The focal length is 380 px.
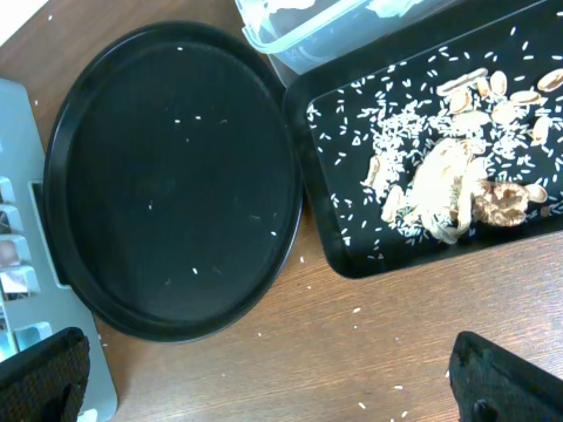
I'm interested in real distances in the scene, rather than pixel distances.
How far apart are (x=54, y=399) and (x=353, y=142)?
323mm

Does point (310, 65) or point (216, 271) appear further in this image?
point (216, 271)

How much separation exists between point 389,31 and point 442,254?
0.677ft

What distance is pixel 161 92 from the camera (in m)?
0.447

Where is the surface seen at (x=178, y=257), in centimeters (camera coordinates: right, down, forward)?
(-11.8, 5.3, 43.4)

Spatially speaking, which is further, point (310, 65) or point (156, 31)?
point (156, 31)

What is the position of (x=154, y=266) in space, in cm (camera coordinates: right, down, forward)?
(-15.1, 6.6, 44.7)

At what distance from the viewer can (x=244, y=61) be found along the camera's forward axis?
400mm

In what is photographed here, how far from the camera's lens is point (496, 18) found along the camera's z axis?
319mm

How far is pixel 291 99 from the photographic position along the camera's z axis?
357 mm

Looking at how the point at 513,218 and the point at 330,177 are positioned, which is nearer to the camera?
the point at 513,218

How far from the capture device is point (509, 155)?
1.030ft

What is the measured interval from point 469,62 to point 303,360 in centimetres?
31.3

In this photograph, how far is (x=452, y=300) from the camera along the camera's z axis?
0.332 metres

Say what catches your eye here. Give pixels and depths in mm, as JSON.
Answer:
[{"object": "shallow black rectangular tray", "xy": [374, 244], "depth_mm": 353}]

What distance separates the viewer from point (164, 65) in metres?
0.444

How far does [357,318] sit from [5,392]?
327 mm

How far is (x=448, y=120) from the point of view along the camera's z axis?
1.089 ft
